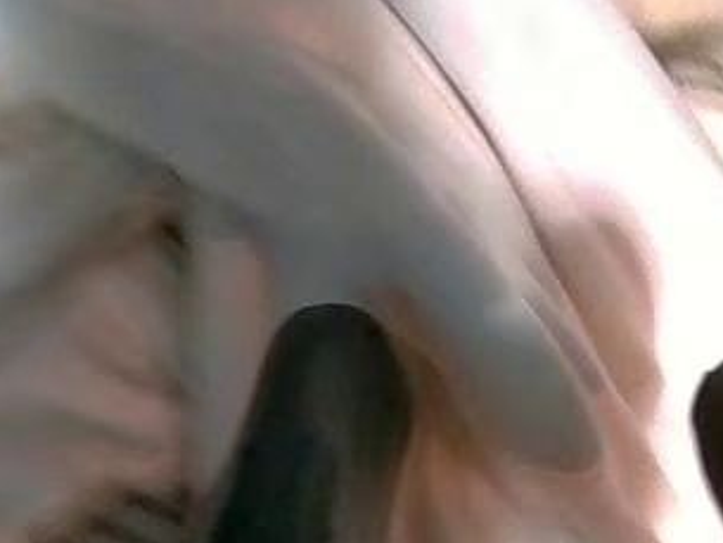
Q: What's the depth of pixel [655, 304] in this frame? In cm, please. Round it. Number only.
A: 12
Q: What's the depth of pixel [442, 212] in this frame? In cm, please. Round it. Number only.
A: 10
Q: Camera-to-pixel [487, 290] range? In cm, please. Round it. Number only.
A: 10
